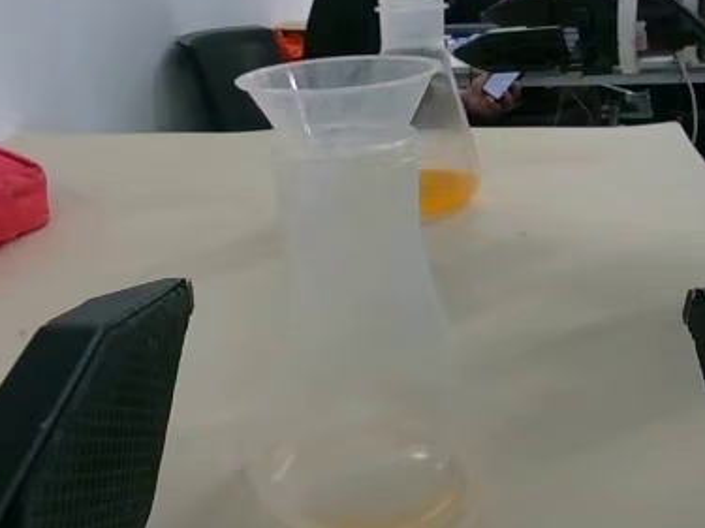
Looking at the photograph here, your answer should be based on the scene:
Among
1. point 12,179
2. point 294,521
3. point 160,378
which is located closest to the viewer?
point 160,378

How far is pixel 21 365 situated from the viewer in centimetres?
7.1

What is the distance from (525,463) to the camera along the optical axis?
0.27m

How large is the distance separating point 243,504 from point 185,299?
0.595ft

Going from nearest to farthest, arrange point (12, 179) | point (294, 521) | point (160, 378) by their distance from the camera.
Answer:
point (160, 378)
point (294, 521)
point (12, 179)

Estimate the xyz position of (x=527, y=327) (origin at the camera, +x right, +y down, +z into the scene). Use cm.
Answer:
(9.0, 3.3, 37.7)

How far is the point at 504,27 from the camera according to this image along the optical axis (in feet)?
1.48

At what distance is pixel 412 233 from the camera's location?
216mm

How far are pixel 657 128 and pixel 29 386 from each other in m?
0.78

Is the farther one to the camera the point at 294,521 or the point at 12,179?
the point at 12,179

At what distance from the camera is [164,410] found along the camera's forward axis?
0.298 ft

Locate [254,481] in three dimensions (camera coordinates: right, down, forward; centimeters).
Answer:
(-3.6, 8.0, 27.3)

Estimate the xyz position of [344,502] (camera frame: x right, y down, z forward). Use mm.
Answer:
(-3, 84, 260)

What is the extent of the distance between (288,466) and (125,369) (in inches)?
8.37

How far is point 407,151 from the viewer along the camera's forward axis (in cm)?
20.2

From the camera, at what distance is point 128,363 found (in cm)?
7.8

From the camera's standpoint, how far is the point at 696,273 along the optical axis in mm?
413

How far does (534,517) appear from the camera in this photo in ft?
0.81

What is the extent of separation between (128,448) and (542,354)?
0.30 meters

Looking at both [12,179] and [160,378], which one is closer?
[160,378]

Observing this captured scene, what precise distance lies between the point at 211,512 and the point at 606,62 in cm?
32.7

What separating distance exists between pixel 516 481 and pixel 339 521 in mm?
65
